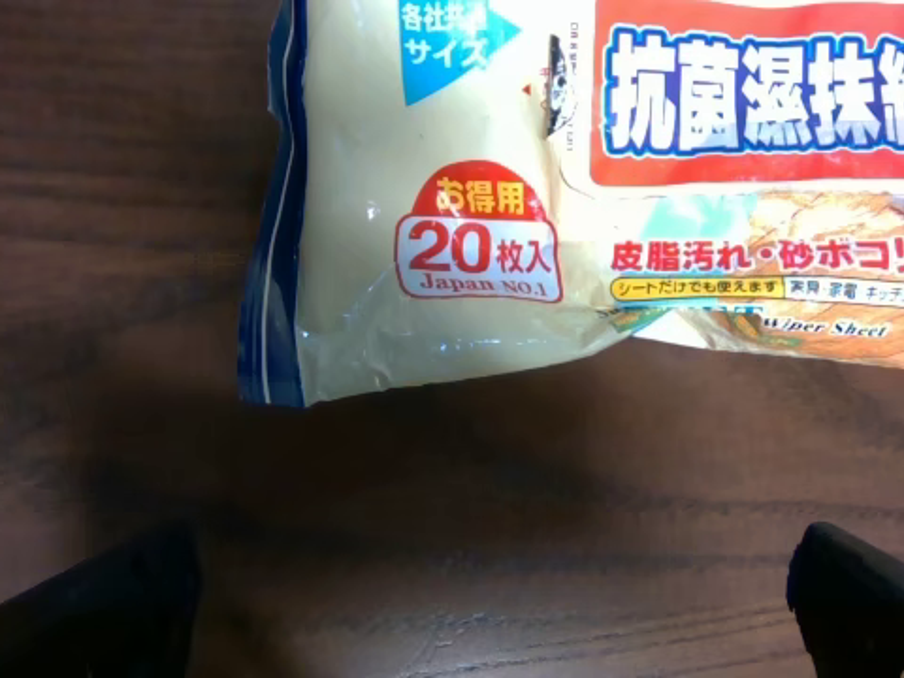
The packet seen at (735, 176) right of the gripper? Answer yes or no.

yes

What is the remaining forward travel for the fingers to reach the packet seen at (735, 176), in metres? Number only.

0.063

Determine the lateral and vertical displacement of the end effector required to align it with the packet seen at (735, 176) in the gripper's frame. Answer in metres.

right 0.054, up 0.046

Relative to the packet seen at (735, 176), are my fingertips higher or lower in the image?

lower

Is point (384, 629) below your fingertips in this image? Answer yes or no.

yes

